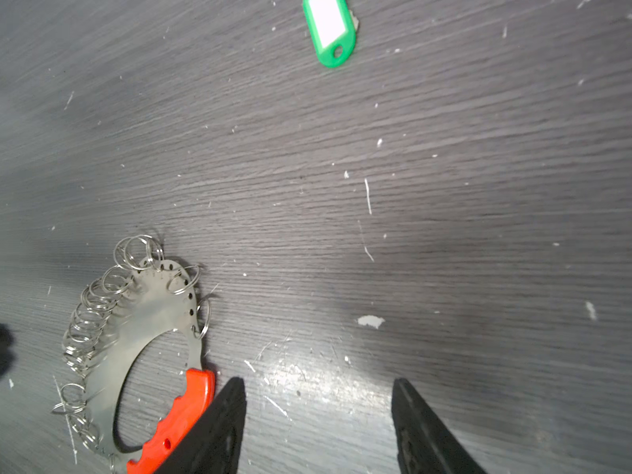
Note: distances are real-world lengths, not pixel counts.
Give an estimate of the distance between the spot at pixel (161, 129) and the spot at pixel (367, 55). Reply in plain English.
They're about 156 millimeters apart.

Give an estimate of the distance between the spot at pixel (591, 77) and the spot at pixel (235, 226). Reply in plain English.
They're about 174 millimeters apart.

Give an estimate of the distance between the spot at pixel (284, 43) and the spot at pixel (355, 433). Reply in plain English.
They're about 201 millimeters apart.

Say which is nearer to the lens: the spot at pixel (355, 433) or the spot at pixel (235, 226). Reply in plain English.
The spot at pixel (355, 433) is in front.

